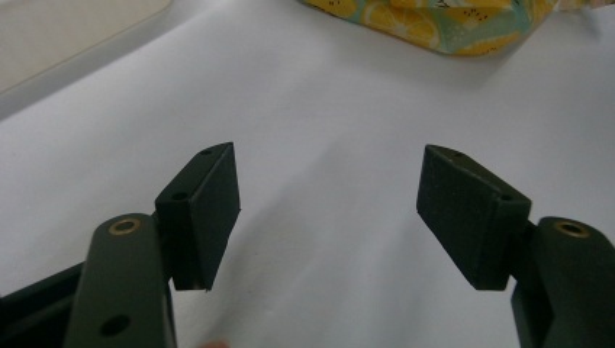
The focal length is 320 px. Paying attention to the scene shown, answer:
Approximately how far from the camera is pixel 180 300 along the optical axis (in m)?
0.121

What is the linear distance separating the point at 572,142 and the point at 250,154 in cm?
19.6

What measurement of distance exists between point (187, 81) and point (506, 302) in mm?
188

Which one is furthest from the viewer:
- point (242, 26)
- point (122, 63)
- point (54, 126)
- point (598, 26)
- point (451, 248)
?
point (598, 26)

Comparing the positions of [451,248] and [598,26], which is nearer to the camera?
[451,248]

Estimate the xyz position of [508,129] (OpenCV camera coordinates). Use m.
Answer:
(0.121, -0.027, 0.189)

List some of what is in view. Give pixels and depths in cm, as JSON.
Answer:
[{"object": "white sheet", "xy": [327, 94], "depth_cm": 17.6}]

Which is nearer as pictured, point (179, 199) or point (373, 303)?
point (179, 199)

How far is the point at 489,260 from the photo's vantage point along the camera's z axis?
0.078 m

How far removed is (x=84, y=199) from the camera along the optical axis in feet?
0.432

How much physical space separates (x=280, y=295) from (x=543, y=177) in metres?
0.160

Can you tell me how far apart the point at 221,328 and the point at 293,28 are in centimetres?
16.9

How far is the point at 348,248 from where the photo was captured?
140 millimetres

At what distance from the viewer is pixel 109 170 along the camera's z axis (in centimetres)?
13.9

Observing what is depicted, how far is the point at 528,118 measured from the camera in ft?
0.644

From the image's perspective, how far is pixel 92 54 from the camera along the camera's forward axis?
16.3 cm

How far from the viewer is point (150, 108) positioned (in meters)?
0.155

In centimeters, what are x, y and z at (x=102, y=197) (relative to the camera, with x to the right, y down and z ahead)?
(-8.7, 1.0, 13.3)
